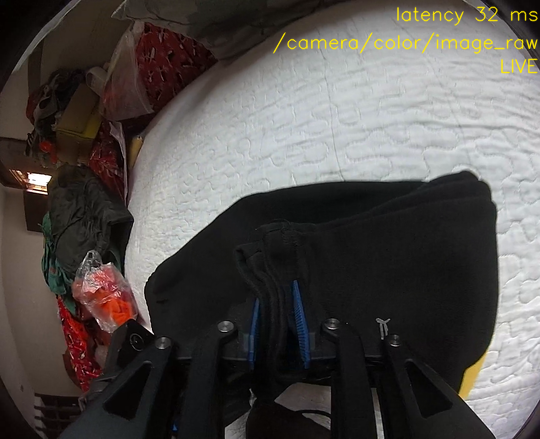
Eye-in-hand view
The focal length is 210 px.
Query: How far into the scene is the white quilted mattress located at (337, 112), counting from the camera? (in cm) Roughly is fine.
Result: 14 cm
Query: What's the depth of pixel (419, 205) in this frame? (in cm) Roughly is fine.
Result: 10 cm
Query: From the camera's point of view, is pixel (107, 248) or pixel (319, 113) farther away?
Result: Pixel (107, 248)
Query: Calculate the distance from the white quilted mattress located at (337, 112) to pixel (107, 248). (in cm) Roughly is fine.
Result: 62 cm
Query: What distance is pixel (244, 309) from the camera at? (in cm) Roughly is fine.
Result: 9 cm
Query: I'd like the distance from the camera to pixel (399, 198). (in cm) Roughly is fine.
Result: 11 cm
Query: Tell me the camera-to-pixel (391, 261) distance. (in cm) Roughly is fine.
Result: 11 cm
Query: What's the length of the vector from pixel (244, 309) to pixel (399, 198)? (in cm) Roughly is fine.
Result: 11 cm
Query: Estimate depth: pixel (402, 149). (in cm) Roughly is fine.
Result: 11 cm
